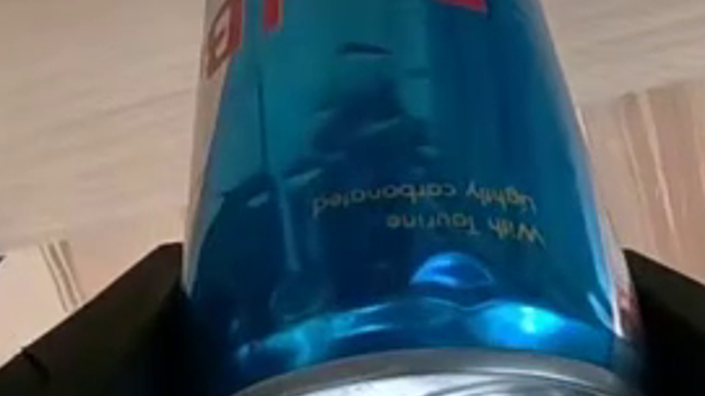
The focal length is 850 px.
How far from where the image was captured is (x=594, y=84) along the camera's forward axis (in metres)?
0.205

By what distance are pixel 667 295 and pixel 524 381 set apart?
2.4 cm

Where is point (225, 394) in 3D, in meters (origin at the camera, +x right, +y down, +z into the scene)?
(-0.012, 0.018, 0.078)

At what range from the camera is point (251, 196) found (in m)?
0.086

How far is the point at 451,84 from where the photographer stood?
9.0 cm

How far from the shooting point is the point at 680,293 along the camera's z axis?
91 mm

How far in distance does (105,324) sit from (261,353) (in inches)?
0.62

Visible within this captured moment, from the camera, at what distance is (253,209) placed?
0.280ft

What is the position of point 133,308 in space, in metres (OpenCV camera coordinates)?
(-0.022, 0.011, 0.085)

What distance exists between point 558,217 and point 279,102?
32mm

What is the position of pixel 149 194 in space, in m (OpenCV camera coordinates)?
(-0.054, -0.001, 0.222)

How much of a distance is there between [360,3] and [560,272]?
0.039 m

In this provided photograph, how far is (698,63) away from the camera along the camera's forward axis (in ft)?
0.661

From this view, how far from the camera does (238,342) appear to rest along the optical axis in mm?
78

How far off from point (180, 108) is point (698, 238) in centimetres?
17.0

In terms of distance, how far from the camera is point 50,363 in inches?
2.85

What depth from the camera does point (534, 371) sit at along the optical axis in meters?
0.074
